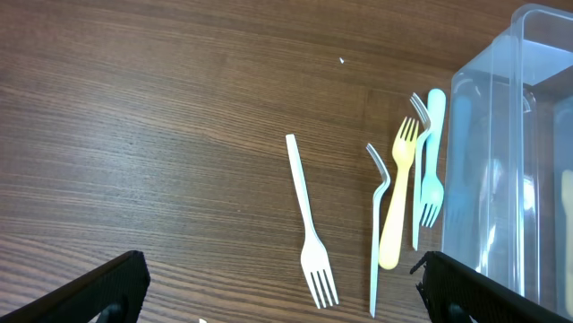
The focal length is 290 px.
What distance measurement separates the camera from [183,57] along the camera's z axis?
0.310 meters

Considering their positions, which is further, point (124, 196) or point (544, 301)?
point (544, 301)

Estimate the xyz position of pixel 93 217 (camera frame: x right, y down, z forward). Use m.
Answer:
(-0.177, 0.051, 0.264)

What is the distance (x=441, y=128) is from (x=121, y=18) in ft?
1.233

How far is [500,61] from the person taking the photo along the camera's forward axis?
0.271 meters

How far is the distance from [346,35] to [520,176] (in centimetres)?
23.0

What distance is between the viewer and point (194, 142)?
29.2 centimetres

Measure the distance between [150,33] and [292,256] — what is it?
277 mm

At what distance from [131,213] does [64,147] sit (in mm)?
91

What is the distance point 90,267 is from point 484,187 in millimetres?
370

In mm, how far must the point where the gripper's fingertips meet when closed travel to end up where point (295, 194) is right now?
199

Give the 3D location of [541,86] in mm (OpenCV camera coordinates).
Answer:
(309, -92, 349)

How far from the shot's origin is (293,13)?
13.44 inches

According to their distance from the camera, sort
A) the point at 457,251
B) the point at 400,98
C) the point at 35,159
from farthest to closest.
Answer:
the point at 400,98, the point at 457,251, the point at 35,159

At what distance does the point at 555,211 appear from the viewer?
0.328 m

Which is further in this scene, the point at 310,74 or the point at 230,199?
the point at 310,74

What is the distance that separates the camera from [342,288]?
280 millimetres

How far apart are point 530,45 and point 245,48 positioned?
29.7 centimetres

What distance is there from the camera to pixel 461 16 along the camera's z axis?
375 millimetres

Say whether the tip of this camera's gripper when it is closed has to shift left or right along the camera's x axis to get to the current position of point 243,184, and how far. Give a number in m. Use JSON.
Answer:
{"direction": "left", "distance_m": 0.042}

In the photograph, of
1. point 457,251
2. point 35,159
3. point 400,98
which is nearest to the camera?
point 35,159

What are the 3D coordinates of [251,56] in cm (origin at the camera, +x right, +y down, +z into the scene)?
(-4.0, -11.6, 32.1)

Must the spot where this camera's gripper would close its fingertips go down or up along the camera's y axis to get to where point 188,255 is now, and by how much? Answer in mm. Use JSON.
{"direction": "down", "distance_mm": 52}

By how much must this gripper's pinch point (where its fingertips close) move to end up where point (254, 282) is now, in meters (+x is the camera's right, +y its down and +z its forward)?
(-0.029, 0.078, 0.175)

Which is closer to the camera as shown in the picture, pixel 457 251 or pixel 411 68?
pixel 457 251

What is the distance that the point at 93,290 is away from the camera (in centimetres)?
7.0

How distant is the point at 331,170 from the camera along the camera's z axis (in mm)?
304
